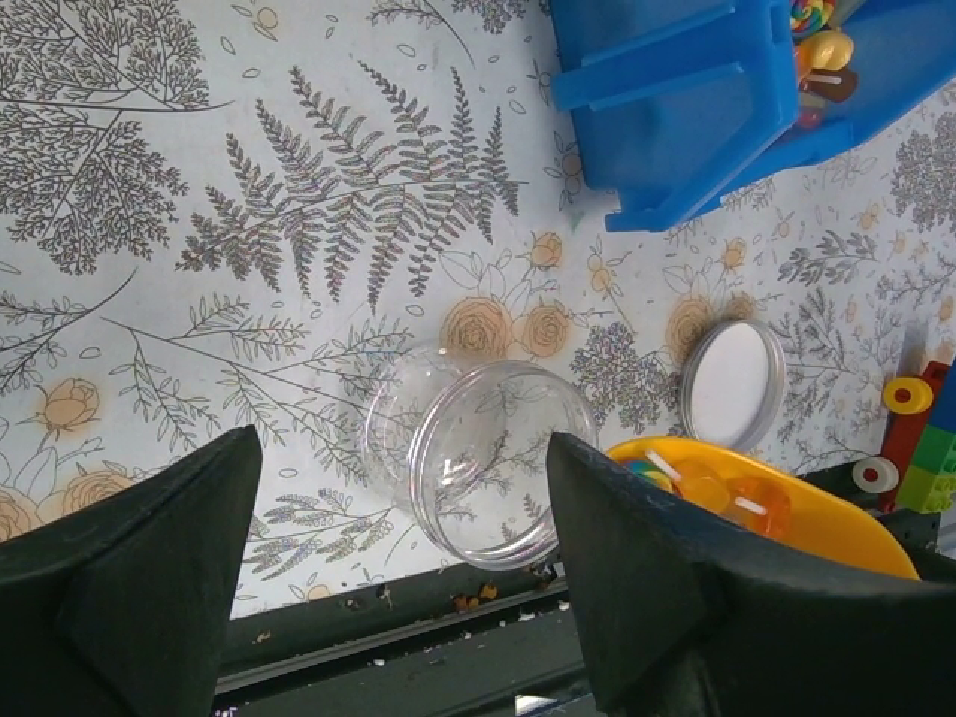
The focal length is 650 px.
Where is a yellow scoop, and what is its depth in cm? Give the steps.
Location: (777, 504)
Edge pixels: (631, 441), (911, 564)
Apparent size = sqrt((911 - 631)^2 + (564 - 441)^2) = 306 px
Actual size: about 9.9 cm
Depth = focal length * actual size / apparent size = 650 * 9.9 / 306 = 21.0 cm
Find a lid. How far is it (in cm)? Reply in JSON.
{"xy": [734, 369], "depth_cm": 39.2}
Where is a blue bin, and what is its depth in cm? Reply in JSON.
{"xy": [677, 88], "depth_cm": 23.6}
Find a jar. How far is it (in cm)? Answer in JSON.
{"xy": [465, 414], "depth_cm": 30.9}
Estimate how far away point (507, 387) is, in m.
0.32
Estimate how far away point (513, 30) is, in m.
0.29
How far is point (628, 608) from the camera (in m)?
0.09
